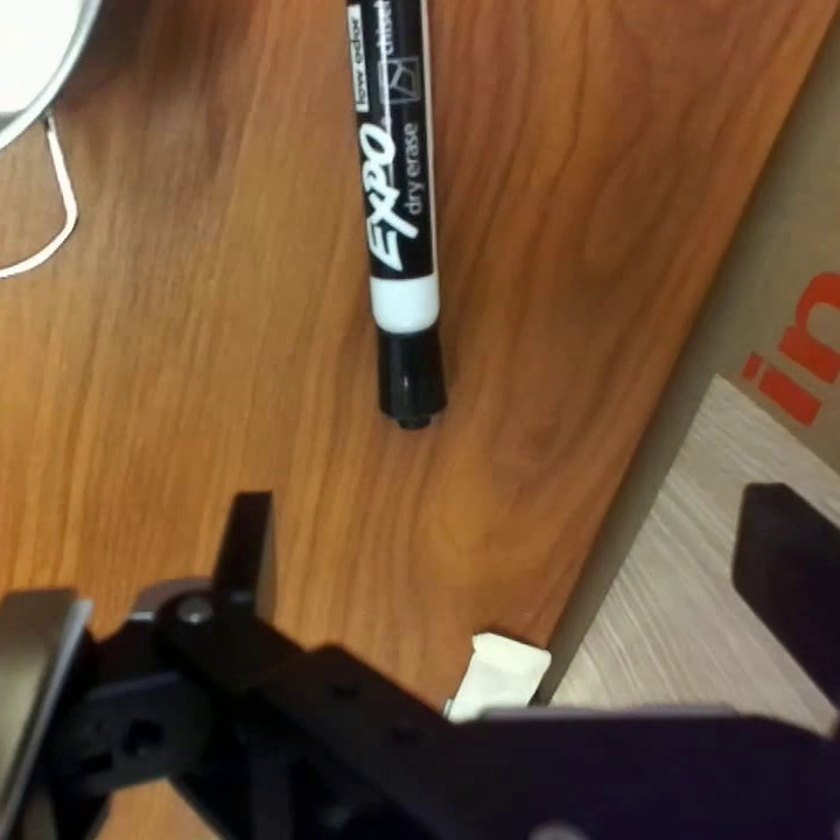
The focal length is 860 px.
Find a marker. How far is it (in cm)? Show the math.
Pixel: (400, 210)
Edges: (367, 215), (434, 212)
Size in the image = √((434 - 367)² + (215 - 212)²) = 67 px
Actual size ≈ 1.6 cm
Distance = focal length × actual size / size in the image = 860 × 1.6 / 67 = 20.5 cm
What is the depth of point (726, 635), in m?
0.200
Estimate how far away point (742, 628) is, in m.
0.196
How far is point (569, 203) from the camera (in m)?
0.208
